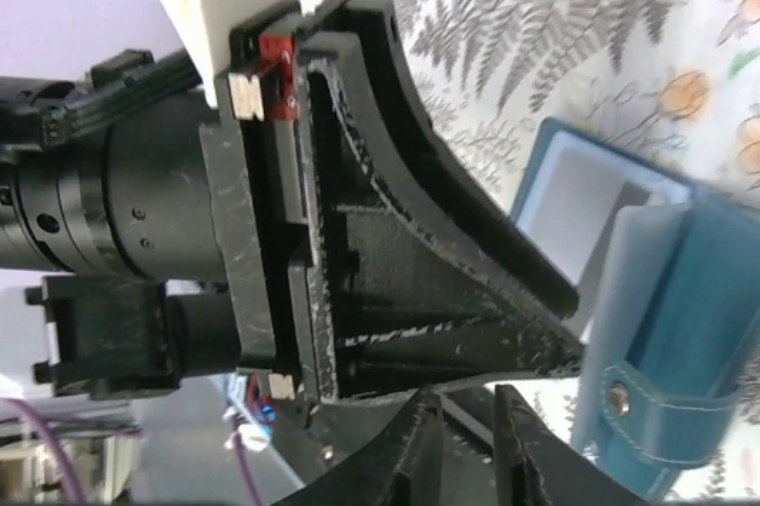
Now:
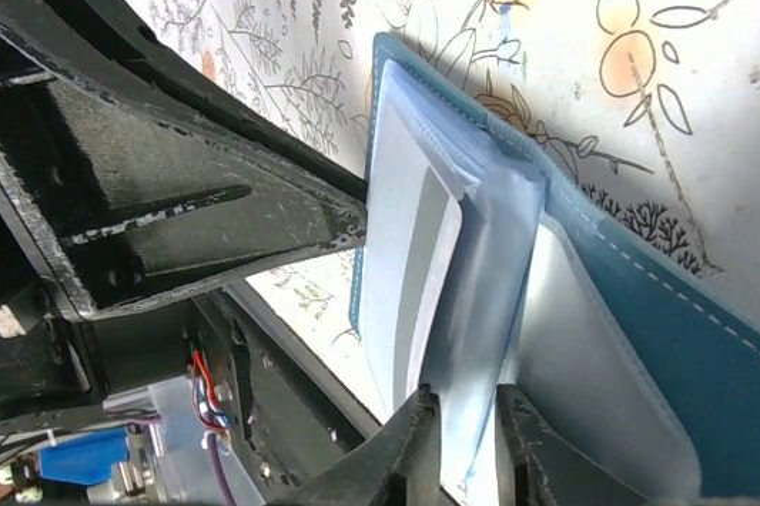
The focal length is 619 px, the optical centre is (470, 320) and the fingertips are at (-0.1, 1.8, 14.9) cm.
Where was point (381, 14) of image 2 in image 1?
[568, 107]
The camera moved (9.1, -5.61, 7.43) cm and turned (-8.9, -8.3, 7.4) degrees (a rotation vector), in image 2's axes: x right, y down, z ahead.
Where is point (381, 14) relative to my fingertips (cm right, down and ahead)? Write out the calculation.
Same point in image 1: (568, 107)
Lens distortion: small
Without the rotation = (568, 107) rotated by (8.9, 8.3, -7.4) degrees = (635, -35)
Parallax in x = 635 - 381 = 254 px
Pixels from centre = 635 - 470 = 165 px
Depth = (focal length · move right - pixels from centre · move ahead) / parallax = (619 · 9.1 - 165 · 7.43) / 254 = (5632.9 - 1225.95) / 254 = 4406.95 / 254 = 17.4 cm
Right of the camera = (x - centre x) · depth / focal length = (381 - 470) · 17.4 / 619 = -2.5 cm
Down from the camera = (y - centre y) · depth / focal length = (14 - 320) · 17.4 / 619 = -8.6 cm
From the fingertips = (right, down, depth) - fingertips = (-2.5, -8.6, 17.4) - (-0.1, 1.8, 14.9) = (-2.4, -10.4, 2.5) cm
Would the fingertips close on that exact spot? no
